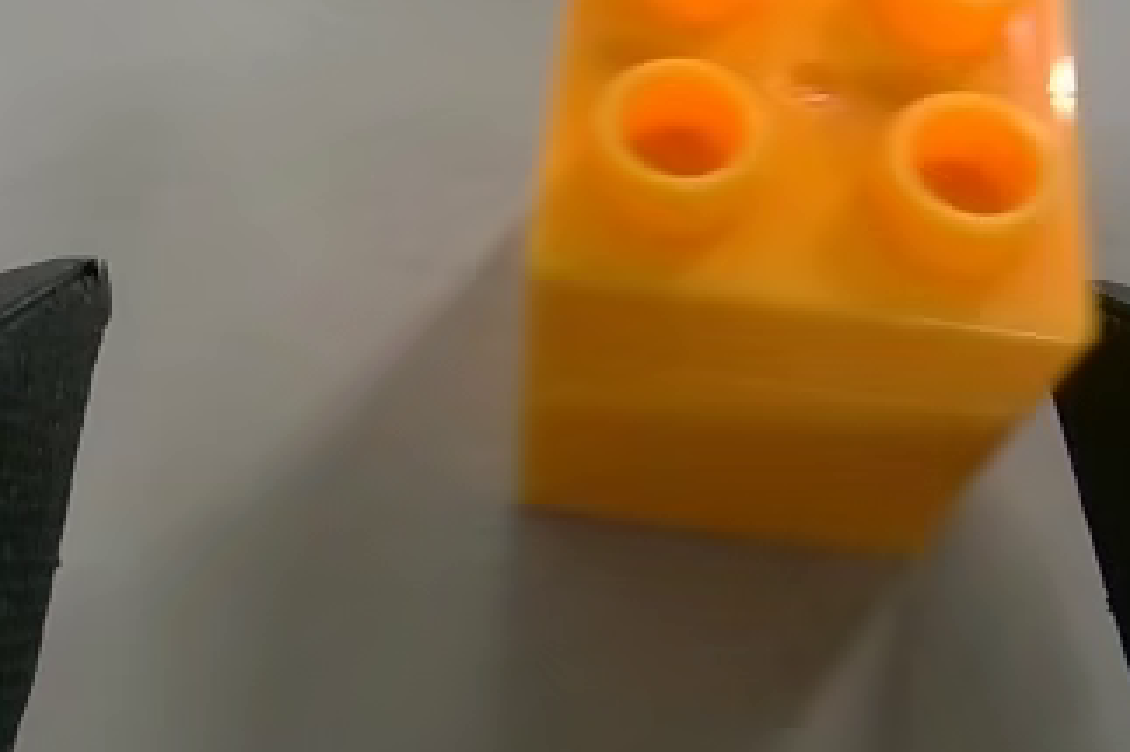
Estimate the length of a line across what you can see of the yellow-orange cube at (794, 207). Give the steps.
Physical span: about 3.0 cm
Edge pixels: (538, 181), (1085, 237)
Span in pixels = sqrt((1085 - 538)^2 + (237 - 181)^2) = 550 px
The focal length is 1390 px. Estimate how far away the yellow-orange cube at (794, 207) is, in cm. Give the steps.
Distance from the camera = focal length * physical span / span in pixels = 1390 * 3.0 / 550 = 7.6 cm
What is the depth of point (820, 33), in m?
0.08
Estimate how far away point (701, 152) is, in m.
0.08
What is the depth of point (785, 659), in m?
0.10
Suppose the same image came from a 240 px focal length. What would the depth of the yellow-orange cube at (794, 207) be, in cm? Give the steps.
Distance from the camera = focal length * physical span / span in pixels = 240 * 3.0 / 550 = 1.3 cm
